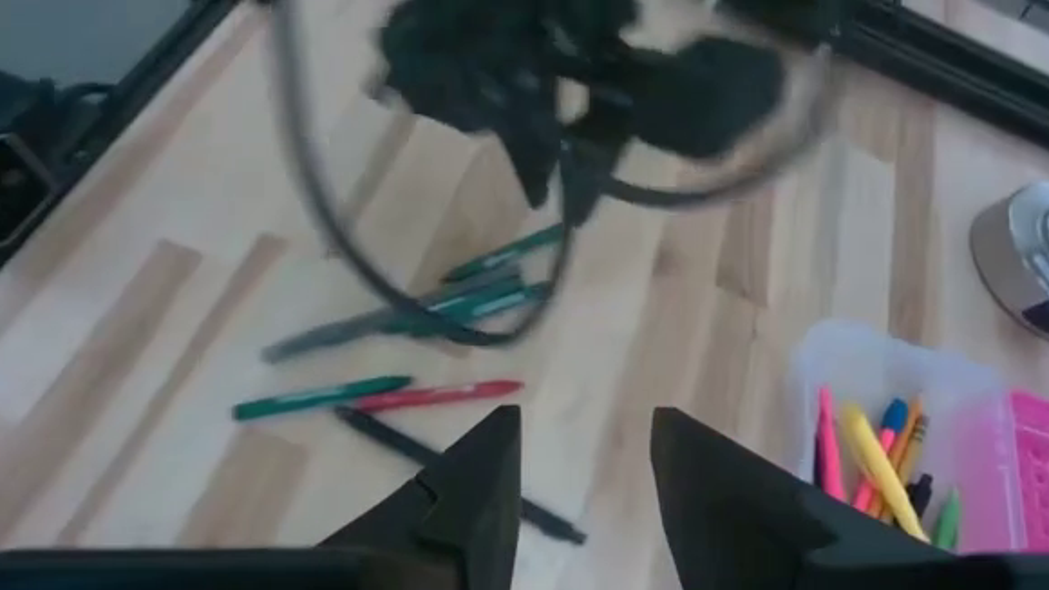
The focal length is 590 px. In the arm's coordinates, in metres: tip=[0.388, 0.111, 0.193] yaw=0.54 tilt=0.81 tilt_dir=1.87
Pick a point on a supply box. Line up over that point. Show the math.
Supply box: at (912, 453)
Going straight down, the gripper lands at: (456, 529)
Offset right in the picture ~ 0.275 m
Offset up in the picture ~ 0.048 m
Picture right, in the arm's axes = (cos(yaw), sin(yaw)) = (cos(0.54), sin(0.54)) = (0.858, 0.514)
Picture up, in the arm's axes = (-sin(yaw), cos(yaw)) = (-0.514, 0.858)
Move = offset right * picture right + offset up * picture up = 0.275 * (0.858, 0.514) + 0.048 * (-0.514, 0.858) = (0.211, 0.183) m
Target = tip + move = (0.388, 0.111) + (0.211, 0.183) = (0.599, 0.294) m
Length of the move = sqrt(0.211**2 + 0.183**2) = 0.279 m
Lined up already (within 0.02 m)? 0.279 >= 0.02, so no
